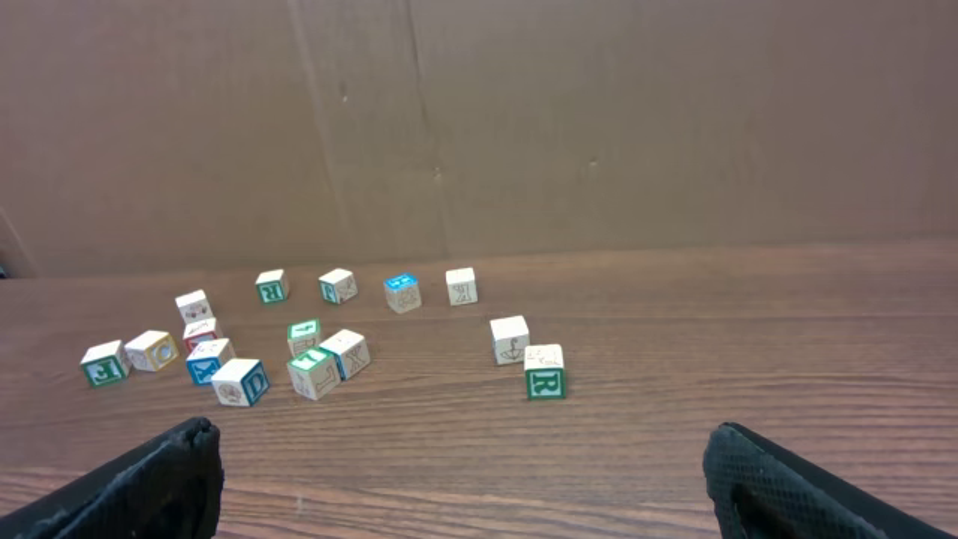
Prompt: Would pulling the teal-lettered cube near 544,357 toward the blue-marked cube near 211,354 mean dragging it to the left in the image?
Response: yes

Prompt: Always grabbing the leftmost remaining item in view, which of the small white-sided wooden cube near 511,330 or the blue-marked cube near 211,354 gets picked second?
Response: the small white-sided wooden cube

